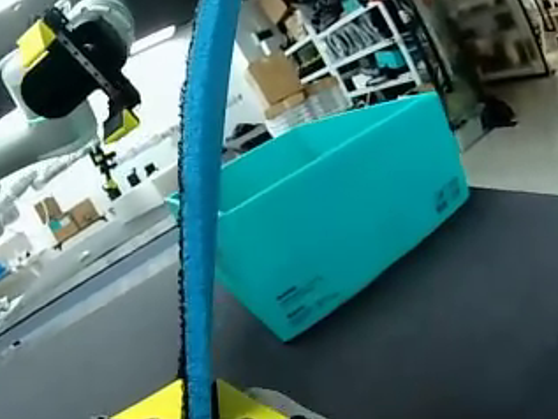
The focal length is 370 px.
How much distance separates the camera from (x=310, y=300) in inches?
13.42

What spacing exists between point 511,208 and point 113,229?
1.959 m

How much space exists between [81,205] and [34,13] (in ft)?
8.245

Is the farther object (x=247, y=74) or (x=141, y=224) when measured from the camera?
(x=247, y=74)

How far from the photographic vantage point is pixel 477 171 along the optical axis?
238.7 cm

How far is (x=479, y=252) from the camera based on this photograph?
0.328 metres

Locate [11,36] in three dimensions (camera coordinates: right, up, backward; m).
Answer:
(-3.075, 2.262, -3.281)

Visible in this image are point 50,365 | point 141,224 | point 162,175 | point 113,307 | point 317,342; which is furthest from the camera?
point 162,175

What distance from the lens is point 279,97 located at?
2668 millimetres

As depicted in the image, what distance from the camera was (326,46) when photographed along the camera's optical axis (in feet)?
12.309

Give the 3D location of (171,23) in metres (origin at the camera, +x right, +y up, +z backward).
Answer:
(-1.328, 2.572, -4.454)

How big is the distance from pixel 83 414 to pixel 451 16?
3.703 m

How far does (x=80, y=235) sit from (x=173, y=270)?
12.664ft

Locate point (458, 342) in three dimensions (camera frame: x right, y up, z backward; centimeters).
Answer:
(13.9, -9.3, -24.2)

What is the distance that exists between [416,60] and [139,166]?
3013 millimetres

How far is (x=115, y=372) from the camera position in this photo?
41.3 centimetres

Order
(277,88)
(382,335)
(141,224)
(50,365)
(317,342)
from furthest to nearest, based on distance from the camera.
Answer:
1. (277,88)
2. (141,224)
3. (50,365)
4. (317,342)
5. (382,335)

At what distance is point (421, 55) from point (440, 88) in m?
0.308

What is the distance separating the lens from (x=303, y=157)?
722mm

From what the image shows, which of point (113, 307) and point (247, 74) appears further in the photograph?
point (247, 74)

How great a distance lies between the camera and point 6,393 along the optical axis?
0.470m

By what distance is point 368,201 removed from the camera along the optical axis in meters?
0.360

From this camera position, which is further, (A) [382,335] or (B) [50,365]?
(B) [50,365]
